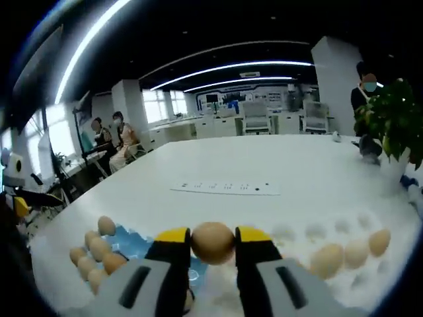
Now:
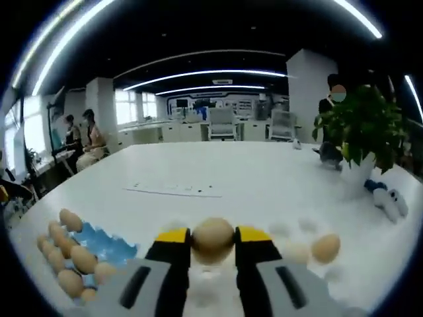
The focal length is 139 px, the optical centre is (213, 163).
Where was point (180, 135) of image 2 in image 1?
[214, 130]
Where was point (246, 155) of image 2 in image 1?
[298, 152]
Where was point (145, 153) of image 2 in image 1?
[194, 152]
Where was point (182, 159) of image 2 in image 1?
[238, 158]
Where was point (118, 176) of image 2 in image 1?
[173, 179]
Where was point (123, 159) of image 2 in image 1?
[171, 160]
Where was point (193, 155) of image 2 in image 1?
[247, 153]
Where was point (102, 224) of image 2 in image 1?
hidden
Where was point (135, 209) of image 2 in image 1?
[207, 215]
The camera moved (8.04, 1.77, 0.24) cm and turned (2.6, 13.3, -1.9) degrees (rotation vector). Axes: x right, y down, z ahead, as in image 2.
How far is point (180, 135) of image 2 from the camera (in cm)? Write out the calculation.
In image 1: (214, 130)
Lens distortion: small
Corrected for the turn = (214, 130) rotated by (-2.6, -13.3, 1.9) degrees = (182, 135)
Disparity in x = 182 - 180 = 2 px, too small to triangulate
Depth ≈ 240.2 cm
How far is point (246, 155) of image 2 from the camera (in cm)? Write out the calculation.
In image 1: (298, 152)
Lens distortion: too large to triangulate
Depth ≈ 48.8 cm
